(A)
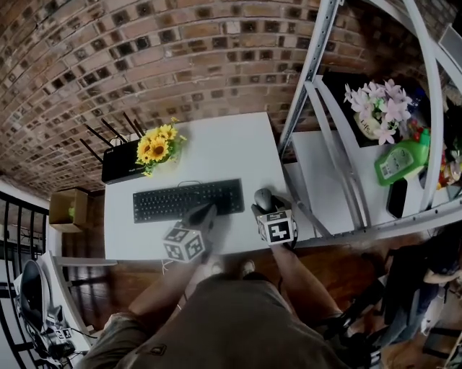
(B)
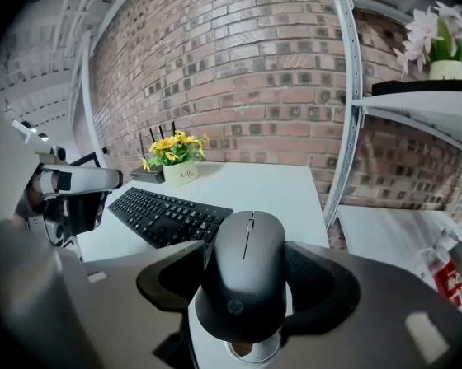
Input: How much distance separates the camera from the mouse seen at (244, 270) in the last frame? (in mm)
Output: ~72mm.
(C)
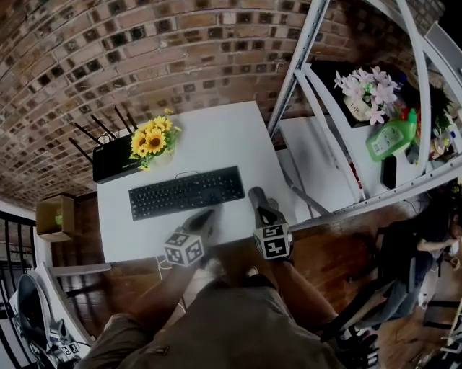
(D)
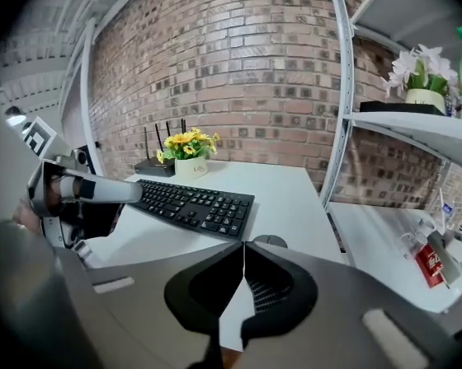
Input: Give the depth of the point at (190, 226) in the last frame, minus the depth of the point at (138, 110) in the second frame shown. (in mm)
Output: -447mm.
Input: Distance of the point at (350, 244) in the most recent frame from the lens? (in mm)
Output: ~283mm.
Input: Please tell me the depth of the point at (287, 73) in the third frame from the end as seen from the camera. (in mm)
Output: ~308mm.
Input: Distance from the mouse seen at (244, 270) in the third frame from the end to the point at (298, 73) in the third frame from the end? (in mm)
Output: ~525mm.
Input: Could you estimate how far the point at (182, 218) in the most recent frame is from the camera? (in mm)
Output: ~246mm.
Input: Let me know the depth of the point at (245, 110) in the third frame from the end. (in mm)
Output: ~435mm.
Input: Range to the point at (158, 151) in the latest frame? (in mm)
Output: ~390mm.
